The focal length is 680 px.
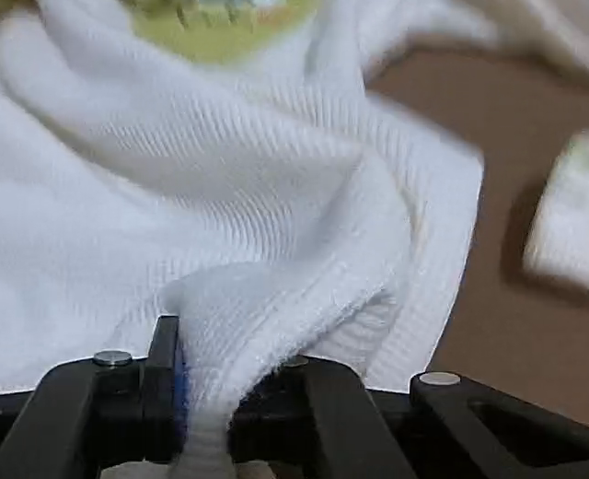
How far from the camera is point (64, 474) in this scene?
0.223 feet

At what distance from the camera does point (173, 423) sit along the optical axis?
96 millimetres

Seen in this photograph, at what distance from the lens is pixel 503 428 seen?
0.286ft

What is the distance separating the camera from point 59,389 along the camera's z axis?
90mm

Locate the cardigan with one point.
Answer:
[113, 165]

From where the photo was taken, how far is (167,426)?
9.6 centimetres
